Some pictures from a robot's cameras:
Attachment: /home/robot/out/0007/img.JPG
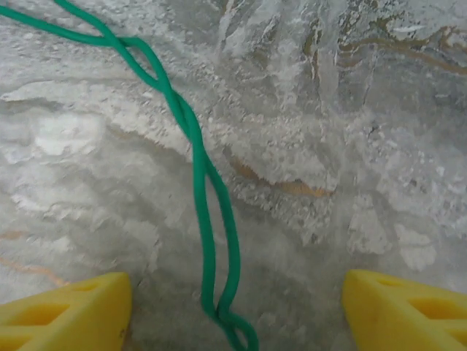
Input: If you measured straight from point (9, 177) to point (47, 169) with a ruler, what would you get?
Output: 1.3cm
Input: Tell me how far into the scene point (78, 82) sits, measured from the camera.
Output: 9.9cm
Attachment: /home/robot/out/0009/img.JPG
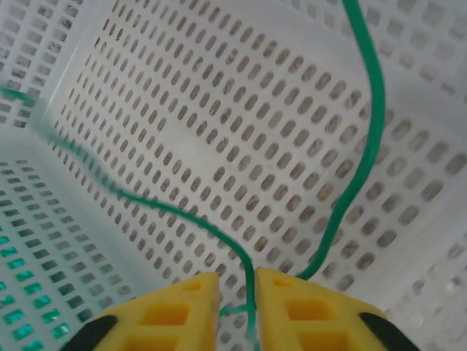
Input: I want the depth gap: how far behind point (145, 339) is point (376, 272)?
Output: 8.7cm
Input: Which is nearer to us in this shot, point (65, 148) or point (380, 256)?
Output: point (380, 256)
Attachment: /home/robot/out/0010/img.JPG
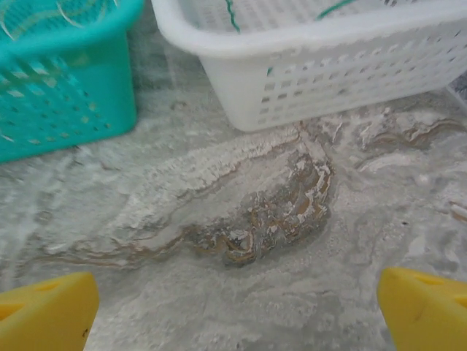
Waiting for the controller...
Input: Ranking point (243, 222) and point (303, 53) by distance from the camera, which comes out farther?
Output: point (243, 222)
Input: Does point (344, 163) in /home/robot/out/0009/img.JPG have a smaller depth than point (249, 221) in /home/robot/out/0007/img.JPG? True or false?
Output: false
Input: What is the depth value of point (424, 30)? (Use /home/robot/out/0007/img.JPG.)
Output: 9.9cm
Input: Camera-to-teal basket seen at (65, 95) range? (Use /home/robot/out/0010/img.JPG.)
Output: 16.9cm
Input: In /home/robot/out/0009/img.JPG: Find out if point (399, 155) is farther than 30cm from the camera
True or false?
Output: false
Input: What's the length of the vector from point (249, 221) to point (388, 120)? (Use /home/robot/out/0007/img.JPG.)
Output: 5.9cm
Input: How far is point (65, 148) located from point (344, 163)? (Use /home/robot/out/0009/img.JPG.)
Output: 22.1cm
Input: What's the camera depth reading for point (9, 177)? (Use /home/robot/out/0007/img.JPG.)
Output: 9.8cm
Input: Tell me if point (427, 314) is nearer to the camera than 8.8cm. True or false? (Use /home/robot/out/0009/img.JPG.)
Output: false
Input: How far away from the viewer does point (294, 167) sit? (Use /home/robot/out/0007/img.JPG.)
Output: 9.7cm
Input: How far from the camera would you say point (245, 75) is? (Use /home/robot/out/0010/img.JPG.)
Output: 16.4cm
